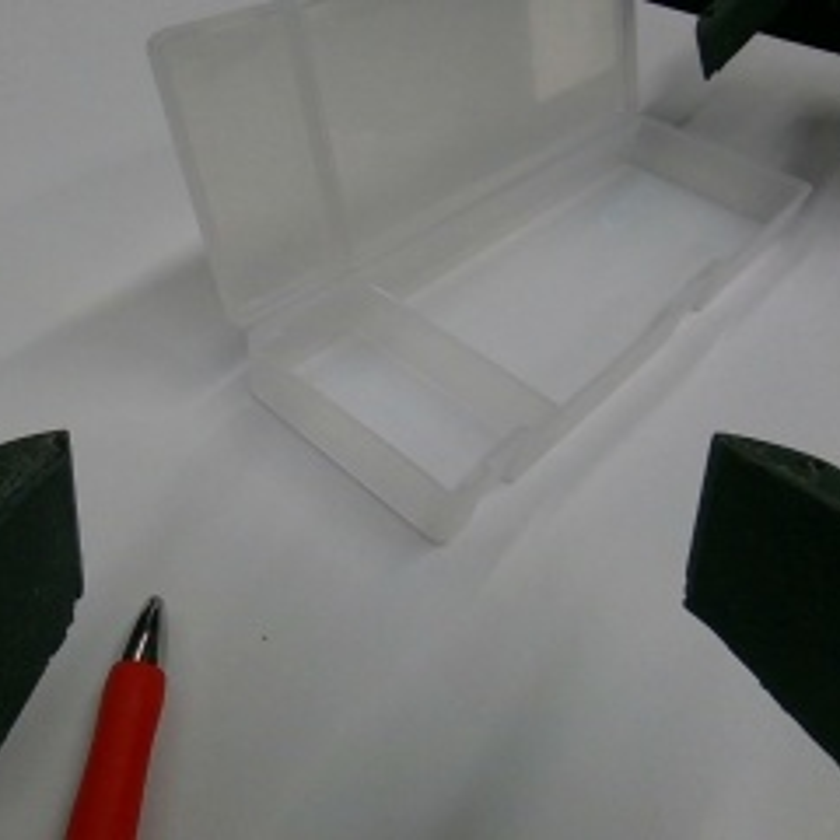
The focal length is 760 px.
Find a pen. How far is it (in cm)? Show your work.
Location: (110, 796)
Opposite edges: (100, 714), (154, 728)
Span in the image = √((154 - 100)² + (728 - 714)²) = 56 px
True span ≈ 1.0 cm
Depth = focal length · true span / span in the image = 760 · 1.0 / 56 = 13.6 cm
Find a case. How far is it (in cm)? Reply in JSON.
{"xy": [470, 229], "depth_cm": 26.0}
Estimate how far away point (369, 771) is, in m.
0.15
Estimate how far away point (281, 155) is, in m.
0.19
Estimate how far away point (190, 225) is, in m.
0.27
